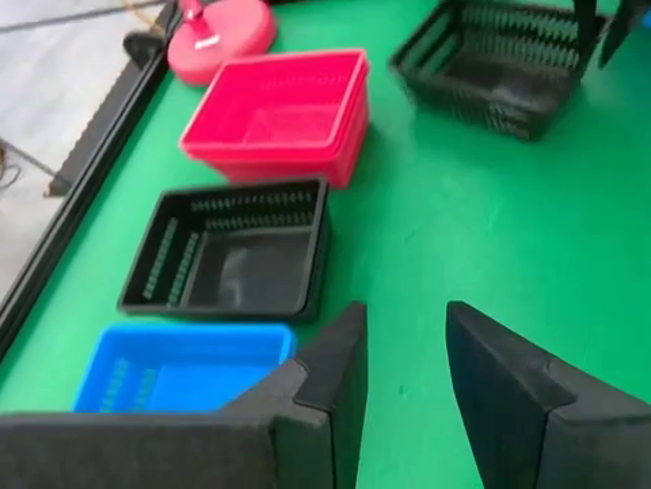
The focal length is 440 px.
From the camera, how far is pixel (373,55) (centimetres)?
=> It's roughly 48.3 cm from the lens.
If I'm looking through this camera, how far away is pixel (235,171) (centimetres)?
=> Looks like 40.7 cm.
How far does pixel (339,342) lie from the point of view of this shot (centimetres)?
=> Pixel (339,342) sits about 8.1 cm away.
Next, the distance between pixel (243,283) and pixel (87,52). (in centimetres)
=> The distance is about 291.5 cm.
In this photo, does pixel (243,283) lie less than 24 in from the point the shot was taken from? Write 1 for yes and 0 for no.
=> 1
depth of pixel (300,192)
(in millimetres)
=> 348 mm.
